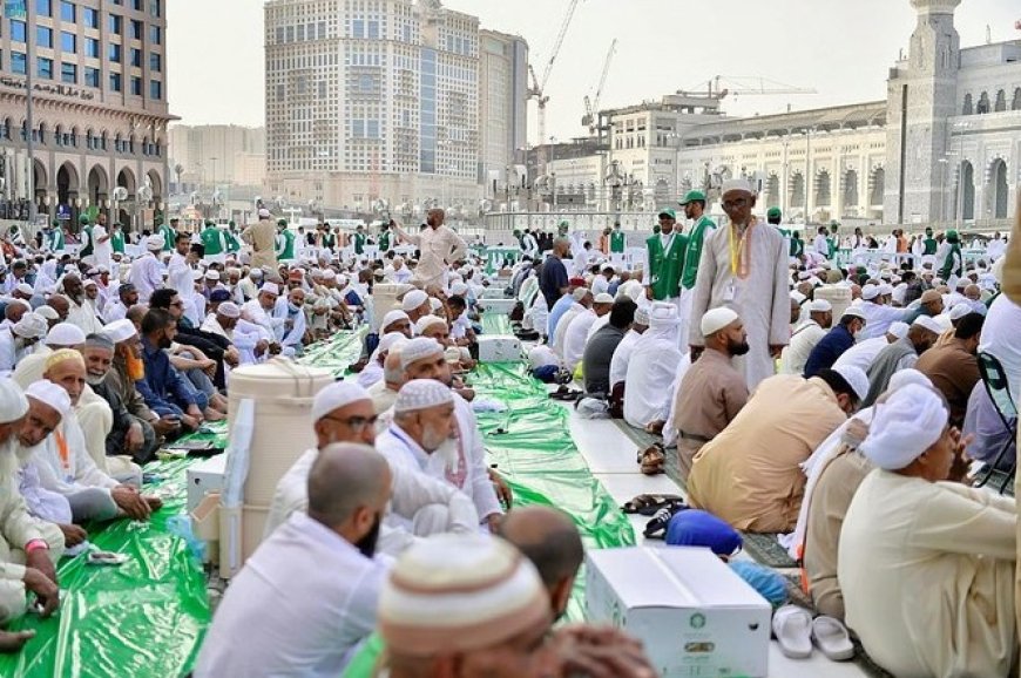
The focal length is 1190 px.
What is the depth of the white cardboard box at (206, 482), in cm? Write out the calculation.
Edge pixels: (225, 453), (189, 511)
True span ≈ 23.1 cm
Span in pixels = √((225 - 189)² + (511 - 453)²) = 68 px
Depth = focal length × true span / span in pixels = 1190 × 23.1 / 68 = 404.2 cm
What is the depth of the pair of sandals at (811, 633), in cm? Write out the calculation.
Edge pixels: (772, 631), (849, 635)
True span ≈ 21.3 cm
Span in pixels = √((849 - 772)² + (635 - 631)²) = 77 px
Depth = focal length × true span / span in pixels = 1190 × 21.3 / 77 = 329.2 cm
